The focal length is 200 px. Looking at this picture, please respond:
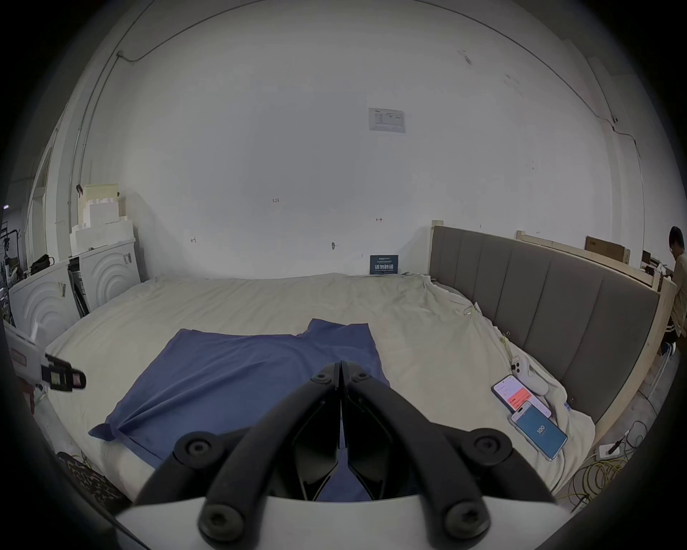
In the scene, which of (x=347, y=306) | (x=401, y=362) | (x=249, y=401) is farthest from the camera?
(x=347, y=306)

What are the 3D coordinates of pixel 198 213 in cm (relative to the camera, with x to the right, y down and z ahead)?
(-98.5, -41.6, 110.5)

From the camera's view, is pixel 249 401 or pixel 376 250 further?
pixel 376 250

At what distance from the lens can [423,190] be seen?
112.1cm

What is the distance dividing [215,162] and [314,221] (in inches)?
31.15

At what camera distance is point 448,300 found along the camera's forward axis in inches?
29.64

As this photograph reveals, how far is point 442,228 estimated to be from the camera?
98.1 cm

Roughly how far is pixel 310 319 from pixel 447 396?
494 mm

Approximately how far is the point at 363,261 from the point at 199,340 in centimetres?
96.8

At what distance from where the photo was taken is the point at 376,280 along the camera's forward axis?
1.094 m

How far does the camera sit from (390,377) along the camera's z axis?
16.89 inches

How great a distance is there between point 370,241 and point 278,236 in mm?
554

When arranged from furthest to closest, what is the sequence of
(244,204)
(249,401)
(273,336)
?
(244,204) → (273,336) → (249,401)

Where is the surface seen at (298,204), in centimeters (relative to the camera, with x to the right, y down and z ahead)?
(-26.7, -41.4, 113.0)

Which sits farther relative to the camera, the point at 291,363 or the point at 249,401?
the point at 291,363

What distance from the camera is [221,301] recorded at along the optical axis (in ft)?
2.689

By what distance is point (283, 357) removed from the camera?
488mm

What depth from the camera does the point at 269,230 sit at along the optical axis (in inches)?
45.83

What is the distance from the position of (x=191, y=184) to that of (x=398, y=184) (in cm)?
137.3

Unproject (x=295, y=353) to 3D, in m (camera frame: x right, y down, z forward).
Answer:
(-0.130, 0.207, 0.506)

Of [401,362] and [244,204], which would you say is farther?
[244,204]

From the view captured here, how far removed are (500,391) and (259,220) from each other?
4.399 feet

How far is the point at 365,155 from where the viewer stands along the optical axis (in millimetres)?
1057
